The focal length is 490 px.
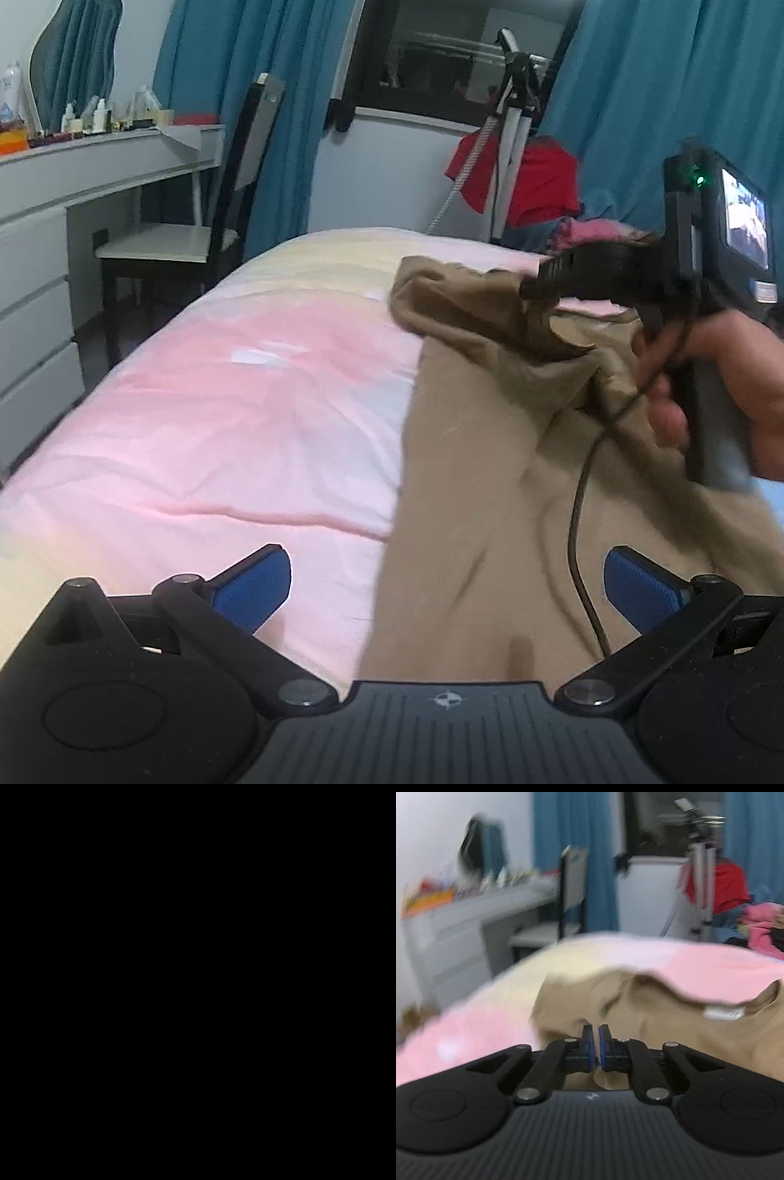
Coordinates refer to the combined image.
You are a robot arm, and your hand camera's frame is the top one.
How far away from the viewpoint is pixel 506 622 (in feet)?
0.670

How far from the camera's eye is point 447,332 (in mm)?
413

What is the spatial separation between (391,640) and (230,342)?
278 mm

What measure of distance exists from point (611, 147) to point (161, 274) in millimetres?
1504

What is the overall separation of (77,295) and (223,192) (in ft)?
2.407

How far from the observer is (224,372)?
346 millimetres

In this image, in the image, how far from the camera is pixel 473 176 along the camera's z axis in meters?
1.358

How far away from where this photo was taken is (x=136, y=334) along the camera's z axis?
161.2cm

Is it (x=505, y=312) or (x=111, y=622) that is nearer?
(x=111, y=622)

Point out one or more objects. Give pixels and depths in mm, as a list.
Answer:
- pink bed cover [234,422]: 298 mm

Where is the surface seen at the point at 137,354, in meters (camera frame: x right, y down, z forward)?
(-0.213, -0.034, 0.369)

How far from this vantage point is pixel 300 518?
0.241 metres

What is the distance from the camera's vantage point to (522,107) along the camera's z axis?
1.031 meters

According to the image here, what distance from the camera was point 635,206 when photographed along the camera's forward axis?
1.521 meters

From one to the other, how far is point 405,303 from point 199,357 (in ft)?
0.631

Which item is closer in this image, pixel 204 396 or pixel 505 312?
pixel 204 396

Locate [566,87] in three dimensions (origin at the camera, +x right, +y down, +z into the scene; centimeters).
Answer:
(54.5, -103.7, 133.1)

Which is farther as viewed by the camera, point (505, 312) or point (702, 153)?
point (505, 312)
